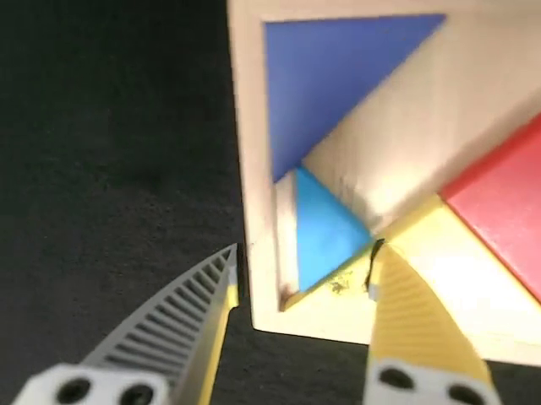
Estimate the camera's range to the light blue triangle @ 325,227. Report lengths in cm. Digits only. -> 13
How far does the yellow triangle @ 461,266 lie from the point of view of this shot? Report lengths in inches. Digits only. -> 5
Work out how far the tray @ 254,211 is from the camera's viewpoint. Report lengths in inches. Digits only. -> 5
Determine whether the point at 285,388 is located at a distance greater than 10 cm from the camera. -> Yes
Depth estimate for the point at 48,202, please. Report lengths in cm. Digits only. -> 16
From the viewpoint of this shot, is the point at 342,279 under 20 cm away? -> Yes
